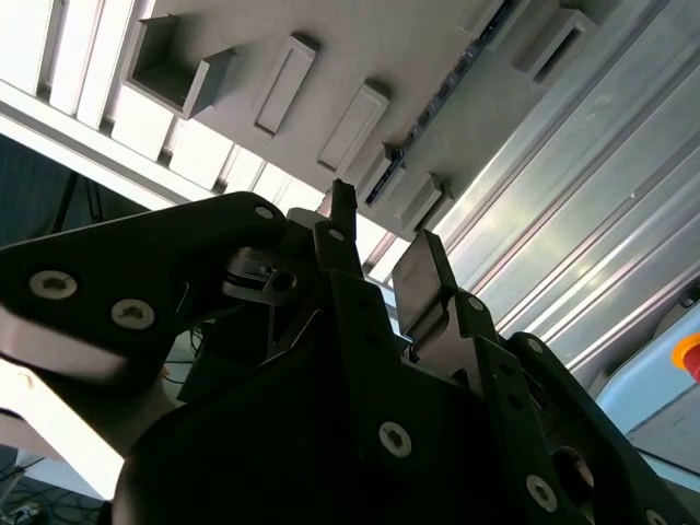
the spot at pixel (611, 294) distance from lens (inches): 12.7
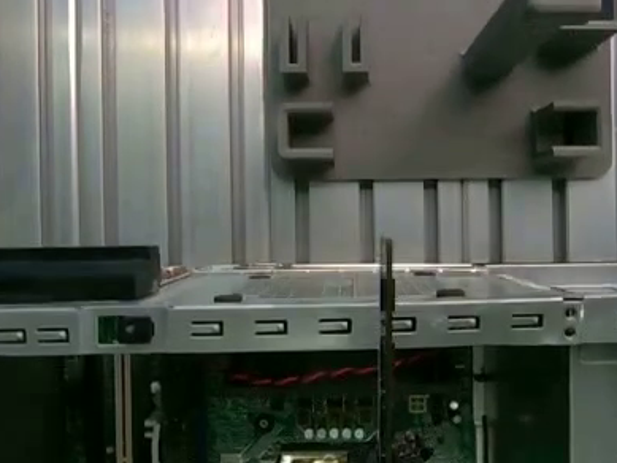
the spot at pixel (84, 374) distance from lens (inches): 14.9
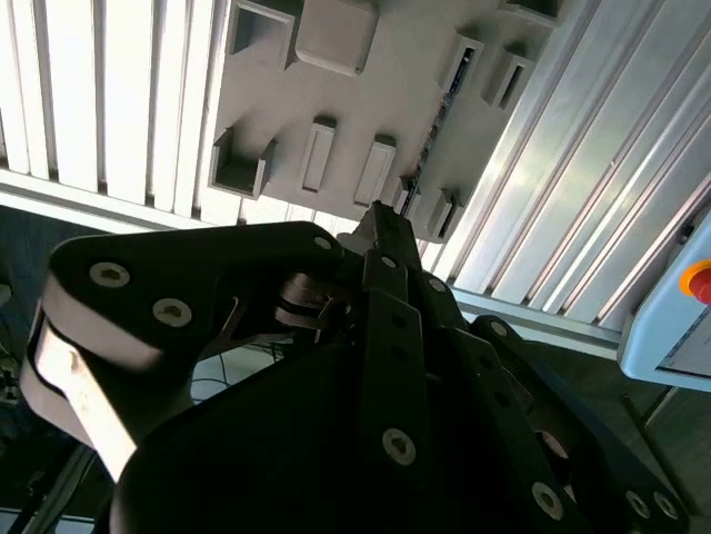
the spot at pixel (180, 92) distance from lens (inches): 12.9
